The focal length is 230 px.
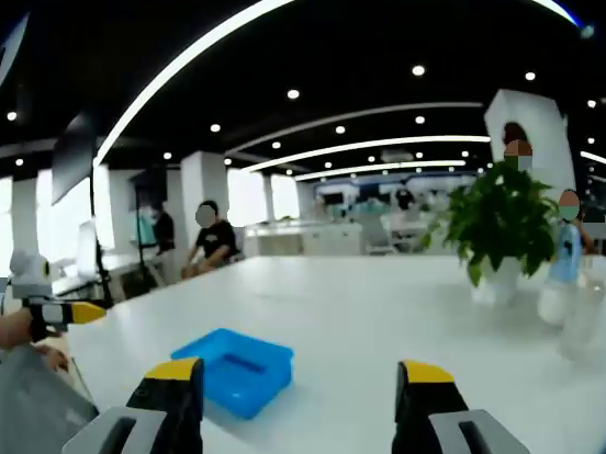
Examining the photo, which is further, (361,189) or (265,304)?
(361,189)

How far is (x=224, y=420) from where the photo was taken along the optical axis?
208 mm

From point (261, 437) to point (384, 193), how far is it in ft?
16.772

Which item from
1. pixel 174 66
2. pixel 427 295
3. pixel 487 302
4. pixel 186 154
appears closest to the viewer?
pixel 487 302

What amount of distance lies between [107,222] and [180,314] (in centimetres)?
386.8

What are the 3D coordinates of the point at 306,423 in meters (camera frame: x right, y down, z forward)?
(0.006, 0.236, 0.206)

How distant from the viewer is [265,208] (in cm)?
545.3

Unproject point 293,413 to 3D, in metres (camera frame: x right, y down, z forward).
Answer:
(-0.011, 0.236, 0.225)

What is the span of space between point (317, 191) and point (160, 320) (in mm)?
5072

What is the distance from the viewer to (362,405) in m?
0.228

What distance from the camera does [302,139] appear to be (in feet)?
15.037

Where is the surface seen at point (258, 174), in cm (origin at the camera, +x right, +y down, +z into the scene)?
(-106.0, -126.6, 544.2)

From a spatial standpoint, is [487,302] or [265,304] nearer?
[487,302]

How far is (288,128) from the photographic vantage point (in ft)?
12.372

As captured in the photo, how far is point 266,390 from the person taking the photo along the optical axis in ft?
0.794

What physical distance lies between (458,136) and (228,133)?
13.970 feet

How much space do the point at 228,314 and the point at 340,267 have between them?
0.551 metres

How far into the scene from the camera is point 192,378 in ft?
0.328

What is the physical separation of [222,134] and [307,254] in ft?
8.251

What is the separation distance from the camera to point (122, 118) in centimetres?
180.8

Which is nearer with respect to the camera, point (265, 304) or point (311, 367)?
point (311, 367)

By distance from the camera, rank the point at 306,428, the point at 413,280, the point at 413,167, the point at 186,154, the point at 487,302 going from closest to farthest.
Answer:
the point at 306,428, the point at 487,302, the point at 413,280, the point at 186,154, the point at 413,167

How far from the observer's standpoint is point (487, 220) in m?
0.362
